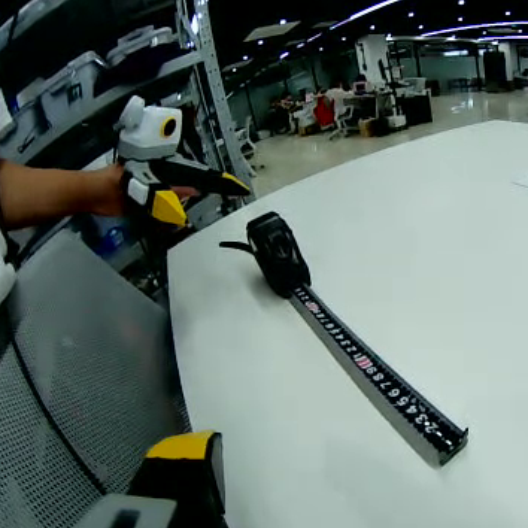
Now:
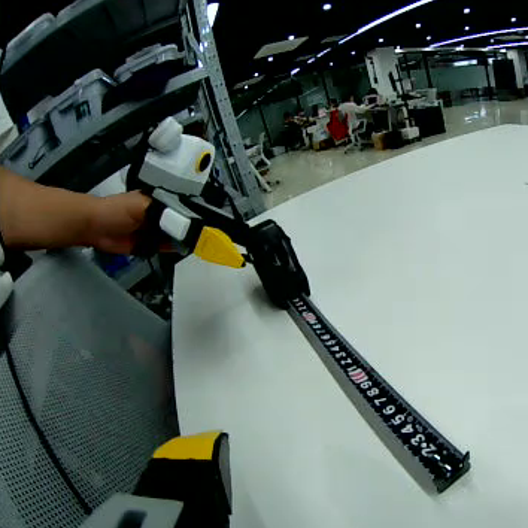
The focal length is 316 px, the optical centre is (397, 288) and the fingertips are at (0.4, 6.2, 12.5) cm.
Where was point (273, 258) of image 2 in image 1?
[278, 250]
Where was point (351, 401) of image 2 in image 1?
[357, 385]
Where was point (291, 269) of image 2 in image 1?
[294, 260]
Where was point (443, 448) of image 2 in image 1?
[444, 425]
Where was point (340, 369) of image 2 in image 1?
[346, 355]
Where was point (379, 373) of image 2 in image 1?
[383, 360]
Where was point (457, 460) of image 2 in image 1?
[457, 436]
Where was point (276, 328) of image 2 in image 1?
[279, 317]
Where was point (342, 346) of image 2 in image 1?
[346, 335]
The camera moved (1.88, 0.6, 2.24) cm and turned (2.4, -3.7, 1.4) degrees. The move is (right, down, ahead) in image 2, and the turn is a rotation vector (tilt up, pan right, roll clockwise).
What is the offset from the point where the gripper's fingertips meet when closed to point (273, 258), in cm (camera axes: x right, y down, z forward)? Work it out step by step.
In image 1: (278, 250)
Lens distortion: small
Without the rotation = (278, 250) rotated by (-2.4, 3.7, -1.4) degrees = (300, 267)
Disparity in x = 300 - 273 = 27 px
Pixels from centre = 300 - 397 = -97 px
Depth = (focal length * move right - pixels from centre * move ahead) / disparity = (316 * 1.88 - (-97) * 2.24) / 27 = (594.08 - (-217.28)) / 27 = 811.36 / 27 = 30.1 cm
Right of the camera: about -12.4 cm
Down from the camera: about -3.0 cm
From the fingertips = (right, down, depth) - fingertips = (-12.4, -3.0, 30.1) - (0.4, 6.2, 12.5) = (-12.8, -9.2, 17.6) cm
Would closing now pinch that exact spot? no
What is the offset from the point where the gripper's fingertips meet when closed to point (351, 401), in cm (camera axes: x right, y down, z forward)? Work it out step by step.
In image 1: (357, 385)
Lens distortion: small
Without the rotation = (357, 385) rotated by (-2.4, 3.7, -1.4) degrees = (380, 400)
Disparity in x = 380 - 351 = 29 px
Pixels from centre = 380 - 397 = -17 px
Depth = (focal length * move right - pixels from centre * move ahead) / disparity = (316 * 1.88 - (-17) * 2.24) / 29 = (594.08 - (-38.08)) / 29 = 632.16 / 29 = 21.8 cm
Right of the camera: about -3.4 cm
Down from the camera: about 8.3 cm
From the fingertips = (right, down, depth) - fingertips = (-3.4, 8.3, 21.8) - (0.4, 6.2, 12.5) = (-3.8, 2.1, 9.3) cm
Would closing now pinch that exact spot? no
